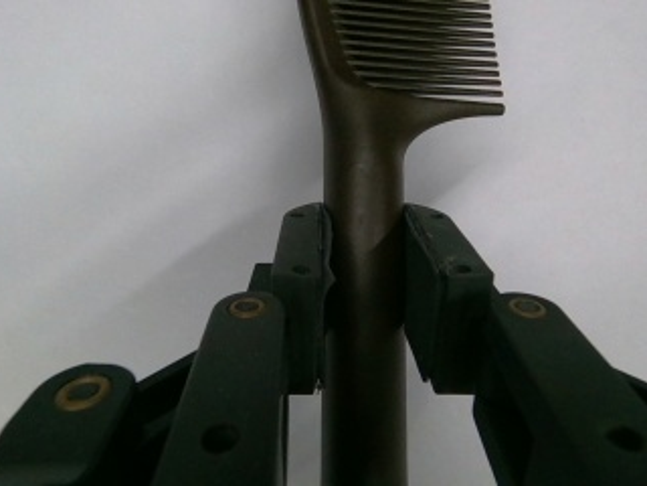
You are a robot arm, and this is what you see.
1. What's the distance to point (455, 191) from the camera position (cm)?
13.8 cm
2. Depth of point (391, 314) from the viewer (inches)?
3.4 in
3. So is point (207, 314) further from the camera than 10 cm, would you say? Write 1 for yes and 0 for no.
1
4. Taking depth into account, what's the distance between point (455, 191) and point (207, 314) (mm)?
86 mm
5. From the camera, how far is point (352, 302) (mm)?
86 mm
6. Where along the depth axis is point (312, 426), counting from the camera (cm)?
13.1 cm
